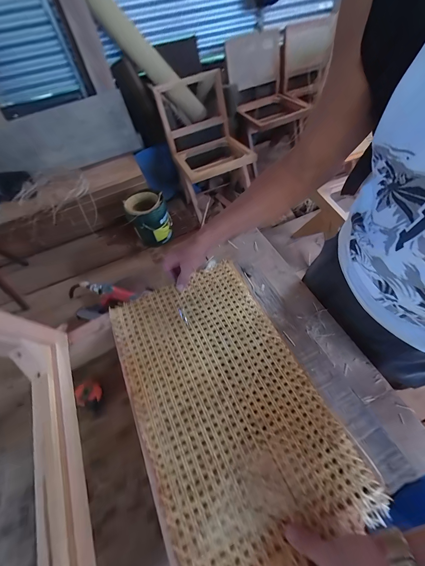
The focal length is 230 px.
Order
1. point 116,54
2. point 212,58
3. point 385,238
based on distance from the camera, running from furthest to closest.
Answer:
point 212,58 → point 116,54 → point 385,238

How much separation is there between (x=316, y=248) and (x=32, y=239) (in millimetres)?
1915

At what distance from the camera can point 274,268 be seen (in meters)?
0.70

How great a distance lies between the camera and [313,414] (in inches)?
15.18

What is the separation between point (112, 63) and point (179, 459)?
2.23 m

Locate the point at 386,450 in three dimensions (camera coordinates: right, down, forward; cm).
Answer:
(29.2, 28.1, 39.0)

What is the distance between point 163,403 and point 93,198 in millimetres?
1584

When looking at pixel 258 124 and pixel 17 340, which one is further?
pixel 258 124

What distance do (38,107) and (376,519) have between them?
2.26 m

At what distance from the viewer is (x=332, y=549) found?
0.877 ft

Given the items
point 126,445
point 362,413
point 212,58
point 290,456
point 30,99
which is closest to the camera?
point 290,456

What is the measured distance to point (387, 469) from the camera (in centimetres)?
37.2

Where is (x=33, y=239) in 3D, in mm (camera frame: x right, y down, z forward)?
(-1153, -278, 1495)

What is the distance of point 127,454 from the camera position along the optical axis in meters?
0.48

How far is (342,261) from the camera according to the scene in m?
0.50

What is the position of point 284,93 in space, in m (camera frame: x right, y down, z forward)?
(0.681, -1.787, 2.190)

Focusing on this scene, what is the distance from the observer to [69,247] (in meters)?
1.69

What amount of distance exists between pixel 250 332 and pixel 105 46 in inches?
79.86

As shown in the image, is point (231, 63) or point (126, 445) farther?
point (231, 63)

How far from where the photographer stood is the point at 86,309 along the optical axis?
0.63m

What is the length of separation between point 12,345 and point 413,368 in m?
0.75

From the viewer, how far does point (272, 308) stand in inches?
21.29
